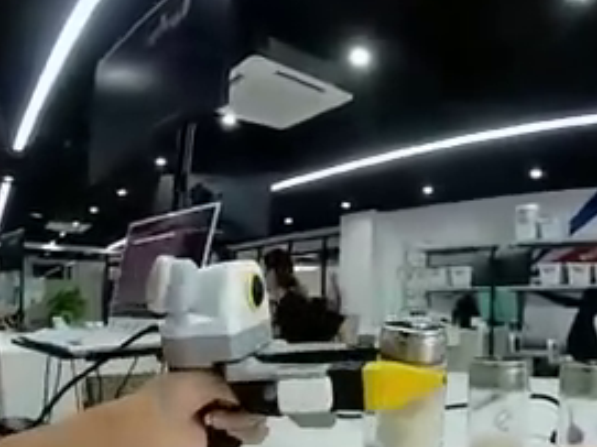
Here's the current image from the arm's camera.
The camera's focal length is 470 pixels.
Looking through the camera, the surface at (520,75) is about 330 centimeters away.
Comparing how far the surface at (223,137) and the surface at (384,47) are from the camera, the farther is the surface at (223,137).
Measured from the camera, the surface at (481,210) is 529 centimeters away.
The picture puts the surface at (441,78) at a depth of 352 centimeters.
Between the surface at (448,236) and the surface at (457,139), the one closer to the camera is the surface at (457,139).
